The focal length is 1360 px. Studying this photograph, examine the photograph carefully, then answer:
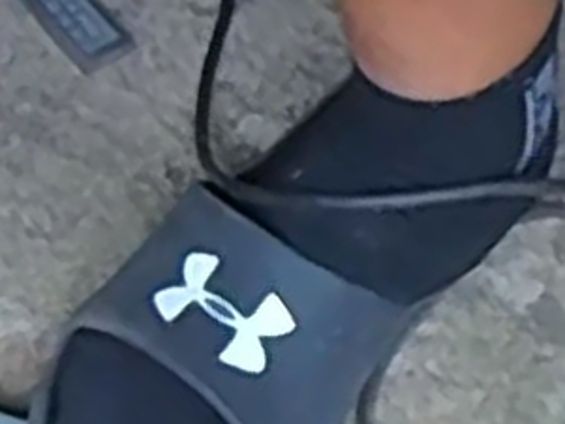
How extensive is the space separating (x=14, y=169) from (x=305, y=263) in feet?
0.56

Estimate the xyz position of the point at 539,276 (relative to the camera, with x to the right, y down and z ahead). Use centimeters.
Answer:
(11.2, 2.9, 61.8)

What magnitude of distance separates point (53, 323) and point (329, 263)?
135mm

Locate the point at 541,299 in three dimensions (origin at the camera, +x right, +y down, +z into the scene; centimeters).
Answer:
(11.2, 3.9, 61.2)

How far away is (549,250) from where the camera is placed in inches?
24.54

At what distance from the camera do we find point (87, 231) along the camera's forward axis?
600 mm

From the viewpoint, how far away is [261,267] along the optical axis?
0.51m

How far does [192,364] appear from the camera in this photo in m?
0.49

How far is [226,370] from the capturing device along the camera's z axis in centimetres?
49.4

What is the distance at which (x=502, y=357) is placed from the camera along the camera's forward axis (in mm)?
596

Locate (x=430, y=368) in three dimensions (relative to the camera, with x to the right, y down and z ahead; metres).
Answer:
(0.062, 0.067, 0.588)

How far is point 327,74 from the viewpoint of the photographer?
664 mm

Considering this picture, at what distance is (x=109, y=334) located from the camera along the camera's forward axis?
517mm

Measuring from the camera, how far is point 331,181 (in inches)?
20.44
